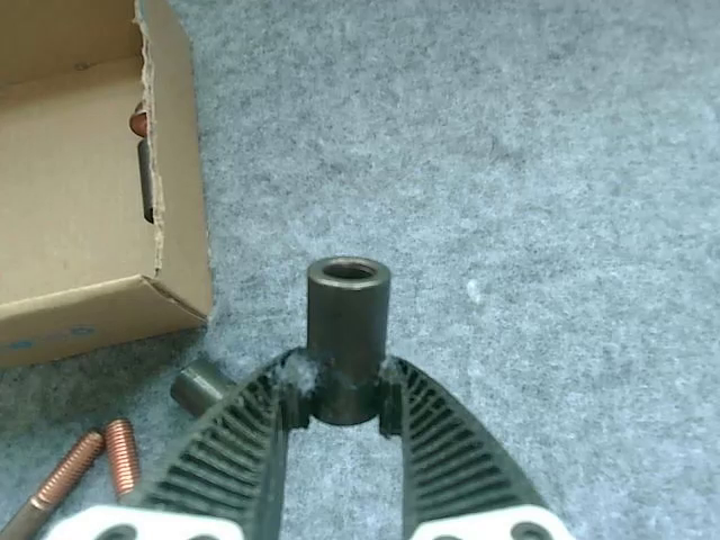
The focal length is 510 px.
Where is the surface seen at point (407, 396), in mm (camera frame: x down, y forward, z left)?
(27, 108, -8)

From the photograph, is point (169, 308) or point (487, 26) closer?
point (169, 308)

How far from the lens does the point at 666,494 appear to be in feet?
0.543

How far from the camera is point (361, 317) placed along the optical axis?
10.5 cm

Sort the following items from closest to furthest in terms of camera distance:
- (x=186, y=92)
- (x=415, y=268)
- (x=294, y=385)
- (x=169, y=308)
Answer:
(x=294, y=385)
(x=169, y=308)
(x=415, y=268)
(x=186, y=92)

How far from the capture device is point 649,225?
196mm

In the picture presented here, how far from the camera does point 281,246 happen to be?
0.210m

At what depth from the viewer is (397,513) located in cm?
17.3

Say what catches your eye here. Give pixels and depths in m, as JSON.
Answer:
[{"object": "box", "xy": [101, 168], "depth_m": 0.233}, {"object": "black sleeve", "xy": [348, 325], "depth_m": 0.106}]

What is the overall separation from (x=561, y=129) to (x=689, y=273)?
2.96 inches

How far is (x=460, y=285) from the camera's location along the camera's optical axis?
196mm

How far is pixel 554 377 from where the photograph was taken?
0.181 m

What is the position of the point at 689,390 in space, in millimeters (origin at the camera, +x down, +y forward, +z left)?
(42, 175, -109)

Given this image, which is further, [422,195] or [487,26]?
[487,26]

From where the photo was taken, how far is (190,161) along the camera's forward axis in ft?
0.692

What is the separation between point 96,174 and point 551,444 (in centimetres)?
22.1

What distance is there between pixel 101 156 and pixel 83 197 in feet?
0.069

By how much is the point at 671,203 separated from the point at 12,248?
0.276 meters
